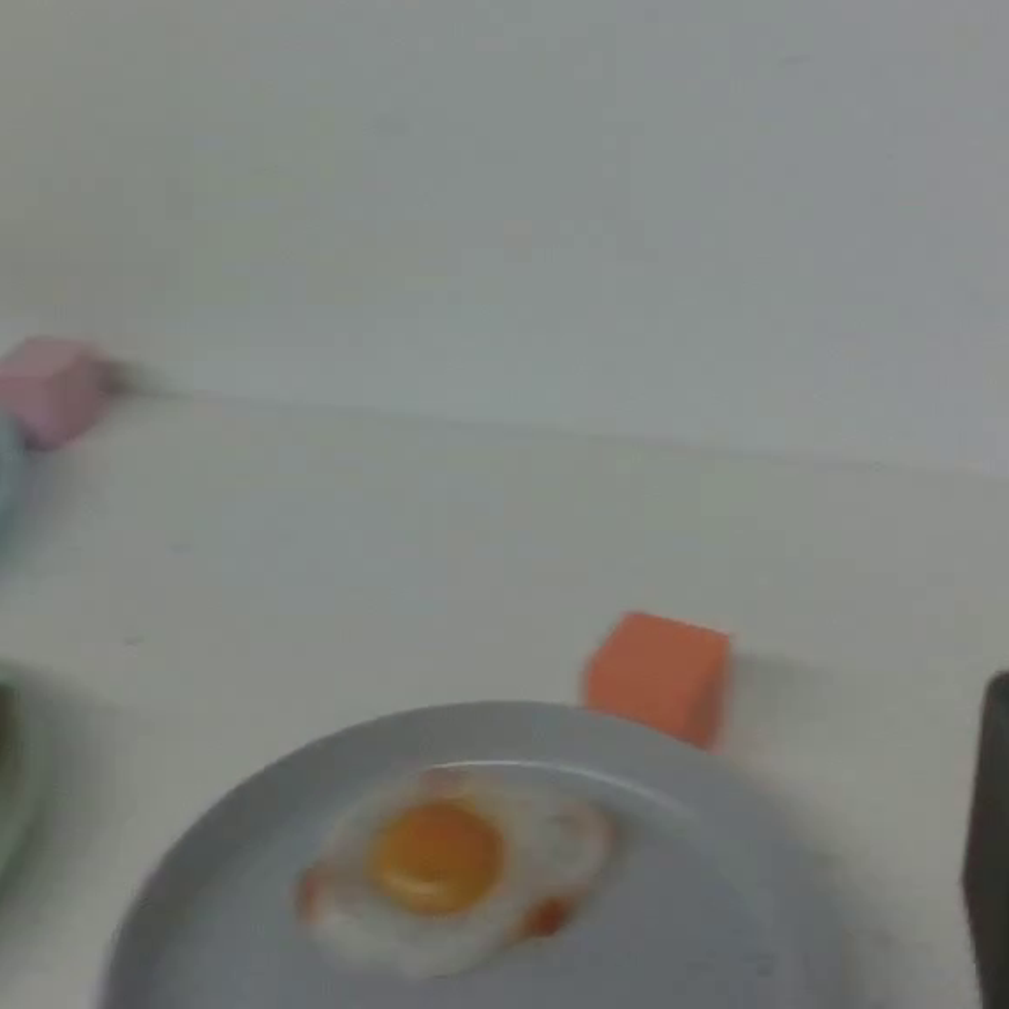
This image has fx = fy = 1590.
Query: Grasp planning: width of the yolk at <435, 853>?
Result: I'd estimate 3.6 centimetres.
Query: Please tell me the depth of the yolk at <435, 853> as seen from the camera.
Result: Around 45.1 centimetres.
